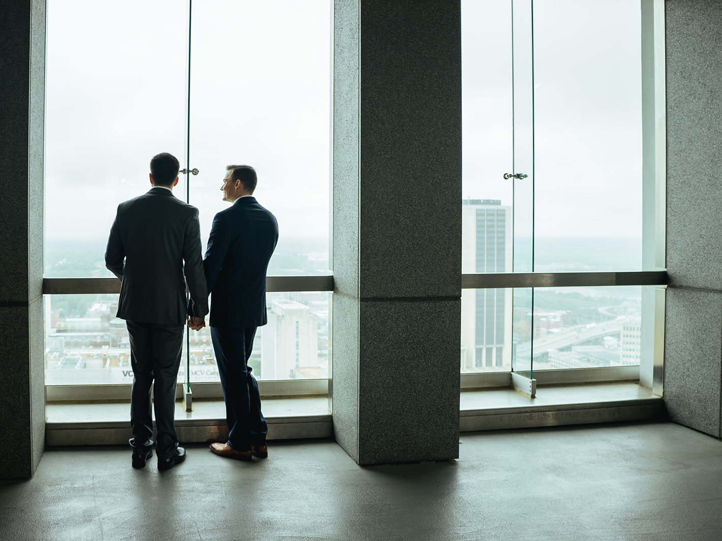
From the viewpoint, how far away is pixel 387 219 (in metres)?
3.27

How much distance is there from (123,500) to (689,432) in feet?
11.3

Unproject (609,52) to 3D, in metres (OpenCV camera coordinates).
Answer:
(1.83, -1.60, 4.48)

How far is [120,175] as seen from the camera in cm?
369

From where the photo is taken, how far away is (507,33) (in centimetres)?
421

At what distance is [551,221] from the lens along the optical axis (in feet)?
14.3

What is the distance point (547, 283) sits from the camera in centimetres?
402

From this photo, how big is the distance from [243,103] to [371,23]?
39.9 inches

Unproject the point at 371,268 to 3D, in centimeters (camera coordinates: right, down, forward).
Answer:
(6, -1, 326)

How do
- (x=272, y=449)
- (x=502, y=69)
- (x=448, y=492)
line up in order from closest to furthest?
(x=448, y=492)
(x=272, y=449)
(x=502, y=69)

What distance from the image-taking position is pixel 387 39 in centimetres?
325

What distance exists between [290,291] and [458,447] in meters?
1.32

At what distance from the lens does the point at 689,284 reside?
4.09 meters

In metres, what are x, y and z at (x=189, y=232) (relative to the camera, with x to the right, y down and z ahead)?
(-0.90, -0.20, 3.14)

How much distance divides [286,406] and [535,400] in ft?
5.47

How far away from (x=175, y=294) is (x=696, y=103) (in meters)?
3.49

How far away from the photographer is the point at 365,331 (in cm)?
326

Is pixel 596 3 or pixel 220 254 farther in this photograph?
pixel 596 3

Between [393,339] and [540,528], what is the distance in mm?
1180

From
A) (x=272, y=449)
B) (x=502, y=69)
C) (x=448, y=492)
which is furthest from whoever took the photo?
(x=502, y=69)

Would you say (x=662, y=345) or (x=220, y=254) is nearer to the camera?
(x=220, y=254)

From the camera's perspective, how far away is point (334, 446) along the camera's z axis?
3535 millimetres

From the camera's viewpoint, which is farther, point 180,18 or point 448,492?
point 180,18
